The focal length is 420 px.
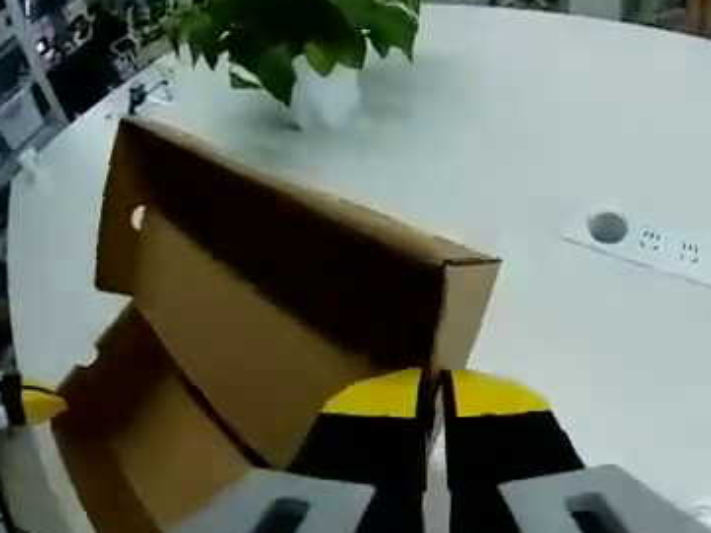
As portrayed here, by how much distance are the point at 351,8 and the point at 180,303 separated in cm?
37.8

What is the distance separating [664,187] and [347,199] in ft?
1.190

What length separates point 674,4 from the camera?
166.1 cm

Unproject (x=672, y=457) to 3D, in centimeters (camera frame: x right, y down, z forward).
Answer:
(20.8, 15.0, 20.7)

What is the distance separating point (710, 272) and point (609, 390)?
15.3 centimetres

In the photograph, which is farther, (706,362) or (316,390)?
(706,362)

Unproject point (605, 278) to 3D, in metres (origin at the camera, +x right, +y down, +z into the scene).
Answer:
(0.215, 0.018, 0.315)

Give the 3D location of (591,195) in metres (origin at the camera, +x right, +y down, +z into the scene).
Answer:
(0.243, -0.068, 0.375)

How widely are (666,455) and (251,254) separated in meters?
0.302

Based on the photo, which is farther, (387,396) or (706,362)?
(706,362)

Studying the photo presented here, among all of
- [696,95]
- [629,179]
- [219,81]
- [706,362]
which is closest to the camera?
[706,362]

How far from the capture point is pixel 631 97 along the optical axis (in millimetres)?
452

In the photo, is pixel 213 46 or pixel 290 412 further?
pixel 213 46

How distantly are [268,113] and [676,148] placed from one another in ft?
2.155

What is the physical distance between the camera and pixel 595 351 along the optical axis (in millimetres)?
282

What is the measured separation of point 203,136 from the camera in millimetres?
728

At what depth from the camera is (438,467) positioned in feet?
0.893

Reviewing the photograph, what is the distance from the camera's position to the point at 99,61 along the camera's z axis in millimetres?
2198

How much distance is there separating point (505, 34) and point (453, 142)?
14.99 inches

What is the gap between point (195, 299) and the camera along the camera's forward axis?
259 millimetres

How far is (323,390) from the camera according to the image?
0.185m

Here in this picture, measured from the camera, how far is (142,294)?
12.66 inches

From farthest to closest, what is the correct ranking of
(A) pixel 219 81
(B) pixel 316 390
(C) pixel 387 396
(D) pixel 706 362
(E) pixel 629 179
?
(A) pixel 219 81
(E) pixel 629 179
(D) pixel 706 362
(B) pixel 316 390
(C) pixel 387 396
